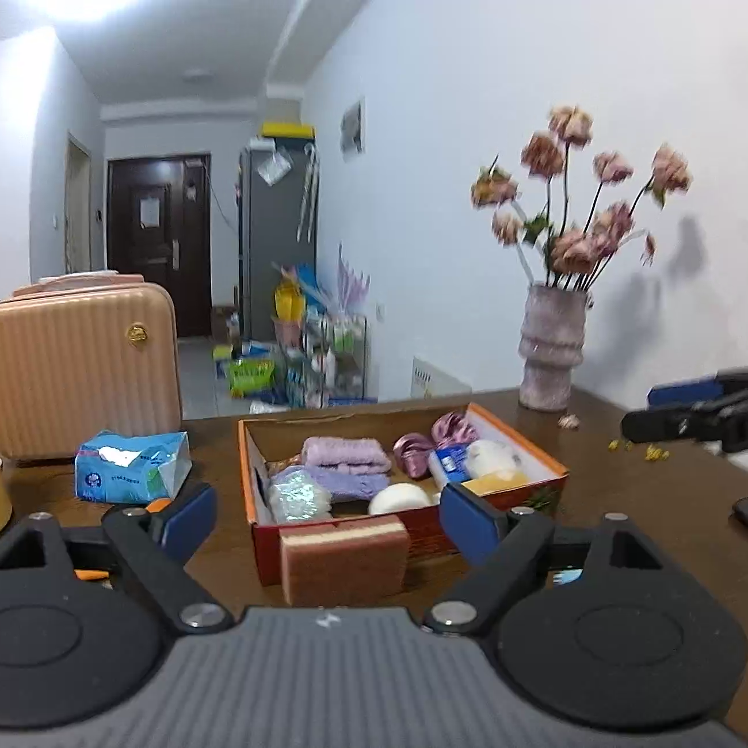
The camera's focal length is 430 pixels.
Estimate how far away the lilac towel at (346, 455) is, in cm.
53.5
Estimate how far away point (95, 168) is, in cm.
344.6
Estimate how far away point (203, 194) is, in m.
4.197
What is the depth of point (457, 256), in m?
1.393
